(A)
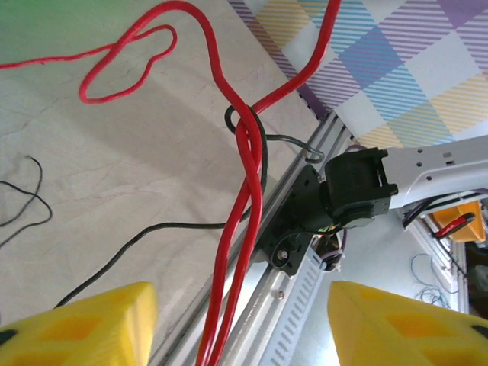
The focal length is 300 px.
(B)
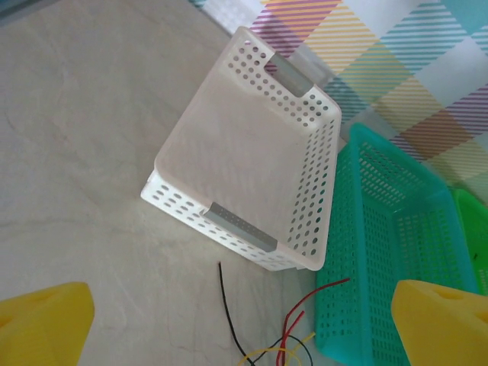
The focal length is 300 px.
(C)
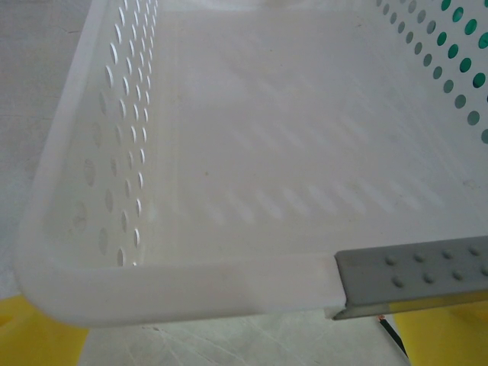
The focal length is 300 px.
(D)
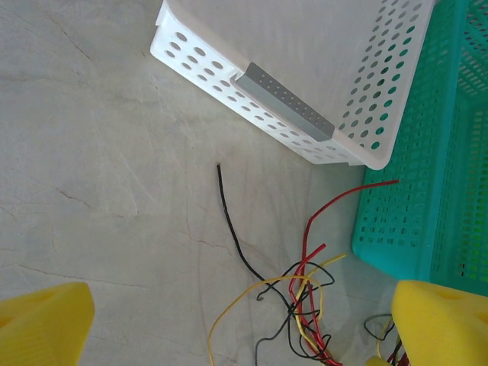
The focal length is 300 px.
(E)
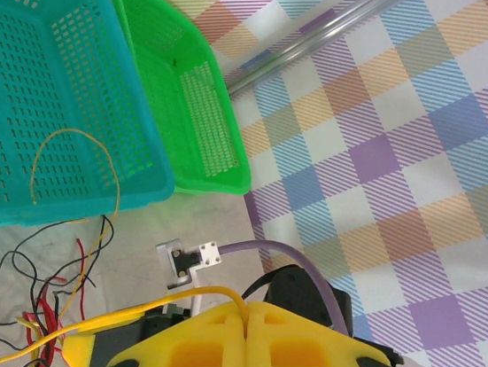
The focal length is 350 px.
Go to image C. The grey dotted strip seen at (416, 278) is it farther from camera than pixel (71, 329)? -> nope
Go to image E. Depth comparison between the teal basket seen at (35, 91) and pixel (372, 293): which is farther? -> pixel (372, 293)
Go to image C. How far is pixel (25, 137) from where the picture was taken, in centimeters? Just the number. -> 18.4
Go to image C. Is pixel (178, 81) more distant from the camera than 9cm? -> yep
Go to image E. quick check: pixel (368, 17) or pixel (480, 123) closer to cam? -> pixel (480, 123)
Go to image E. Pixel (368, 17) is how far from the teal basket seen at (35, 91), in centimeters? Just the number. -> 71.3
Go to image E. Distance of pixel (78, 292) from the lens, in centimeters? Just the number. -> 39.0
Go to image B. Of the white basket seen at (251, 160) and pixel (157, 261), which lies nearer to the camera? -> pixel (157, 261)
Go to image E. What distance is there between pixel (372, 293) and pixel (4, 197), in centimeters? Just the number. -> 67.4
